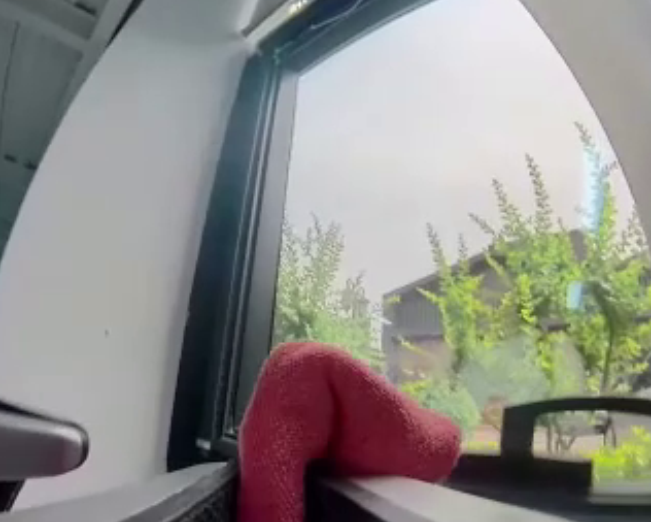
### Ranking the cloth at 291,477 and the spot at pixel 25,357 by distance from the camera, which comes out farther?
Of the two, the cloth at 291,477 and the spot at pixel 25,357, the farther is the spot at pixel 25,357.

### Ranking the spot at pixel 71,403 and the spot at pixel 73,283 by distance from the camera, which comes out farther?
Of the two, the spot at pixel 71,403 and the spot at pixel 73,283, the farther is the spot at pixel 73,283.

### Ranking the spot at pixel 38,203 and the spot at pixel 310,372 by distance from the camera, which comes out farther?
Of the two, the spot at pixel 38,203 and the spot at pixel 310,372, the farther is the spot at pixel 38,203.

### Ranking the spot at pixel 476,483 and the spot at pixel 139,475 by distance from the camera, which comes out farther?
Of the two, the spot at pixel 476,483 and the spot at pixel 139,475, the farther is the spot at pixel 139,475.

### Estimate the distance that separates the cloth at 291,477 and the spot at pixel 73,283. In centimeters, please. A rough figure will do.
Between the cloth at 291,477 and the spot at pixel 73,283, the distance is 35 centimeters.

### What's the distance between the spot at pixel 139,475 and the spot at pixel 310,372 in centimeters? A rough figure will do.
The distance of the spot at pixel 139,475 from the spot at pixel 310,372 is about 37 centimeters.

